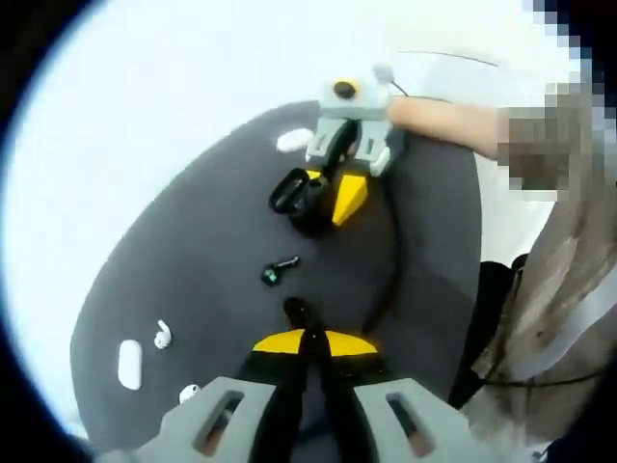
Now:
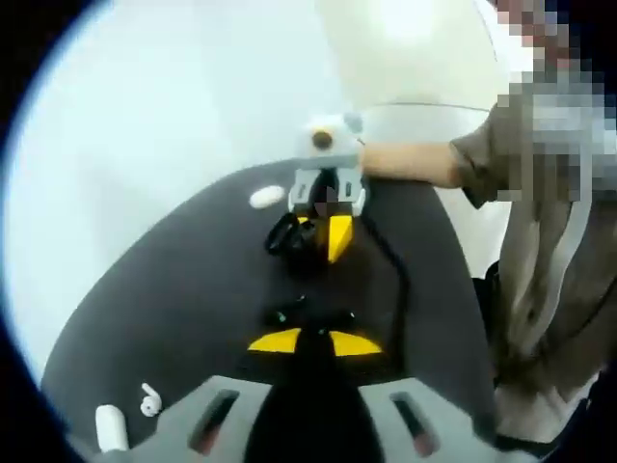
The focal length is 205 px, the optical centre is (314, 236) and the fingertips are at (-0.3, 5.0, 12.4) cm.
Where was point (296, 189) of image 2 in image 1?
[315, 140]
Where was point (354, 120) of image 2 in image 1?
[384, 71]
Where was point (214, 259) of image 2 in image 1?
[232, 205]
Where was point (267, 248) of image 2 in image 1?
[272, 204]
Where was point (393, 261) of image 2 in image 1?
[397, 239]
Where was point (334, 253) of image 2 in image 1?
[340, 216]
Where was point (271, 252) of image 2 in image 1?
[276, 209]
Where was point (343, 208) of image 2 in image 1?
[360, 167]
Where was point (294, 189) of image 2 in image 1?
[313, 139]
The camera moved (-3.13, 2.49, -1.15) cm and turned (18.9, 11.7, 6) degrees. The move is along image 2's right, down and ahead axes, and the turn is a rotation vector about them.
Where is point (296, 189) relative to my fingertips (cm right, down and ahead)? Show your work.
In image 1: (315, 140)
Lens distortion: small
Corrected for the turn = (315, 140) rotated by (-18.9, -11.7, -6) degrees = (268, 215)
Shift in x = 268 − 296 = -28 px
Pixels from centre = 268 − 314 = -46 px
Depth = (focal length × move right − pixels from centre × move ahead) ÷ shift = (205 × (-3.13) − (-46) × (-1.15)) ÷ (-28) = (-641.65 − 52.9) ÷ (-28) = -694.55 ÷ (-28) = 24.8 cm
Right of the camera = (x − centre x) × depth ÷ focal length = (296 − 314) × 24.8 ÷ 205 = -2.2 cm
Down from the camera = (y − centre y) × depth ÷ focal length = (189 − 236) × 24.8 ÷ 205 = -5.7 cm
Offset = (right, down, depth) − fingertips = (-2.2, -5.7, 24.8) − (-0.3, 5.0, 12.4) = (-1.9, -10.7, 12.4) cm
Between the fingers? no
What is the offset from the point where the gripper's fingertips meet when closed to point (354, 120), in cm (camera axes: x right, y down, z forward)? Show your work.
In image 1: (384, 71)
Lens distortion: too large to triangulate
Depth ≈ 21.8 cm
Right of the camera ≈ 4.9 cm
Down from the camera ≈ -14.3 cm
Offset = (right, down, depth) − fingertips = (4.9, -14.3, 21.8) − (-0.3, 5.0, 12.4) = (5.2, -19.3, 9.4) cm
Between the fingers? no
